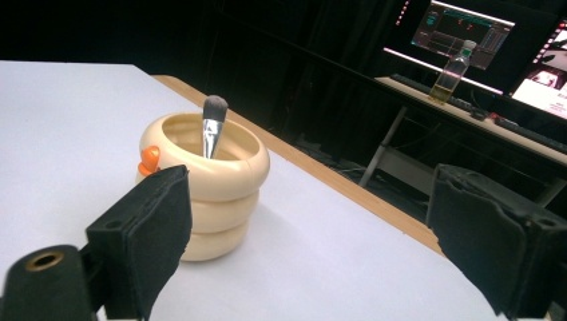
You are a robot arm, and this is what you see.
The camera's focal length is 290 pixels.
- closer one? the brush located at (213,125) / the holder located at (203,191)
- Of the brush located at (213,125) and the holder located at (203,191), the lower depth value goes to the holder.
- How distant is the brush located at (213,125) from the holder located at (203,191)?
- The Euclidean distance from the holder located at (203,191) to the brush located at (213,125) measures 7.7 centimeters.
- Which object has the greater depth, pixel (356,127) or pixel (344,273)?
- Comparing pixel (344,273) and pixel (356,127), the more distant object is pixel (356,127).
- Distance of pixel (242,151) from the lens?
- From the viewpoint of this photo, pixel (242,151) is 28.5 centimeters away.
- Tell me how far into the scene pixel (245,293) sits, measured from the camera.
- Along the camera's viewing axis, pixel (245,293) is 23.5 centimeters out.
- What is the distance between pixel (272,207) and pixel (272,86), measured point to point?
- Taking depth into account, pixel (272,207) and pixel (272,86) are 138.0 centimeters apart.
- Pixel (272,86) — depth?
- Pixel (272,86) has a depth from the camera of 164.2 centimeters.
